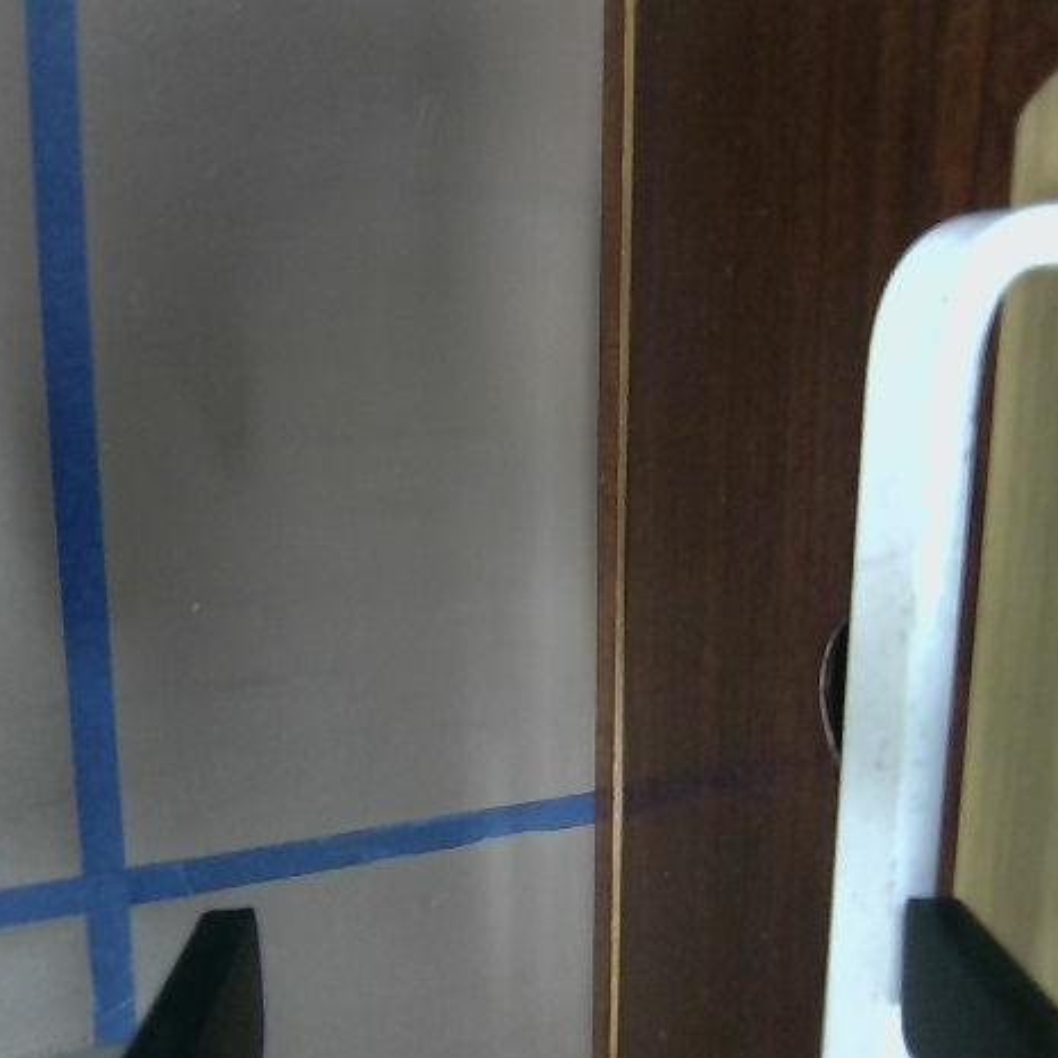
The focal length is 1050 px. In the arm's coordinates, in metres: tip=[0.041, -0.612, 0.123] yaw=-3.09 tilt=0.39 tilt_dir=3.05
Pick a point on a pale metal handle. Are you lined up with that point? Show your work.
Pale metal handle: pixel (947, 284)
Spot straight below the gripper: (358, 698)
Offset right in the picture: about 0.036 m
Offset up in the picture: about 0.092 m
Picture right, in the arm's axes = (cos(yaw), sin(yaw)) = (cos(-3.09), sin(-3.09)) = (-0.999, -0.052)
Picture up, in the arm's axes = (-sin(yaw), cos(yaw)) = (0.052, -0.999)
Move = offset right * picture right + offset up * picture up = 0.036 * (-0.999, -0.052) + 0.092 * (0.052, -0.999) = (-0.031, -0.094) m
Goal = tip + move = (0.041, -0.612) + (-0.031, -0.094) = (0.010, -0.706) m
Length of the move = sqrt((-0.031)^2 + (-0.094)^2) = 0.099 m
Lined up (within 0.02 m)? 0.099 >= 0.02, so no
